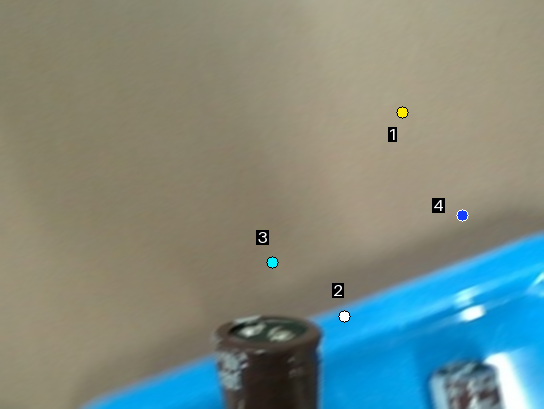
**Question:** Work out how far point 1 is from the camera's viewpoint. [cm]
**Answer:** 26.1 cm

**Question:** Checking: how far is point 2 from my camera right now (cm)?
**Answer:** 22.8 cm

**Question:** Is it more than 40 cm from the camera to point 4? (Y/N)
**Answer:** N

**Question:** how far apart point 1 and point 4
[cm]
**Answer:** 5.4 cm

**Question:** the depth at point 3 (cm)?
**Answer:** 26.8 cm

